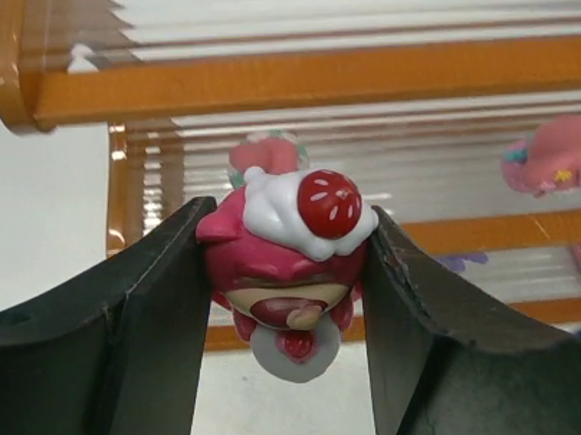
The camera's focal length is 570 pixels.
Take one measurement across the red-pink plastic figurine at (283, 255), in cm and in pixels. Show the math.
Actual span ≈ 4.0 cm
Edges: (202, 219), (358, 289)
Span in the image = sqrt((358 - 202)^2 + (289 - 219)^2) = 171 px
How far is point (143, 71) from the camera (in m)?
0.22
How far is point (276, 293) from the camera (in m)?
0.12
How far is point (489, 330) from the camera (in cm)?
7.0
